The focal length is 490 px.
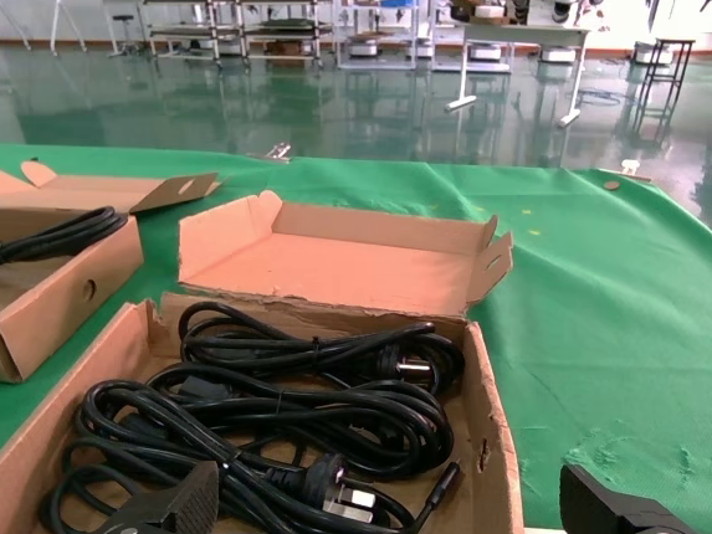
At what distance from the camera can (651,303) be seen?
41.1cm

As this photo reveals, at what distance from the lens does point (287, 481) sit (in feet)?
0.823

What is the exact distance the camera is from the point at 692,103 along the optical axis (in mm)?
3637

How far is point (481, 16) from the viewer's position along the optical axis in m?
2.928

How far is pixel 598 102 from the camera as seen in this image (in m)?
3.666

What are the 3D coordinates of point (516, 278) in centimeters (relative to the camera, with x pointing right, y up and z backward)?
(15.0, -1.1, -44.9)

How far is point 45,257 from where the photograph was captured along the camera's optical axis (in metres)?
0.428

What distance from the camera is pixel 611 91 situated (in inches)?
154.26

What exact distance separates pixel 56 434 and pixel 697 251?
0.567m

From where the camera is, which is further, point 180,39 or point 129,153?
point 180,39

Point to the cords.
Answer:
[297,399]

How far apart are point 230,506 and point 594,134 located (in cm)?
340.6

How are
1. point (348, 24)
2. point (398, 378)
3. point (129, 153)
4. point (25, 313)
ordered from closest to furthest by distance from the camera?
1. point (398, 378)
2. point (25, 313)
3. point (129, 153)
4. point (348, 24)

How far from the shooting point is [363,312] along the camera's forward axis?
1.141 ft

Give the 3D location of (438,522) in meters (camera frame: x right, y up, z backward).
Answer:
(0.043, -0.134, -0.250)

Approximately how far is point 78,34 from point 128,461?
21.279 ft

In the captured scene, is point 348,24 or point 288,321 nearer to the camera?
point 288,321

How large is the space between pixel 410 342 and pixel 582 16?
331.2 centimetres
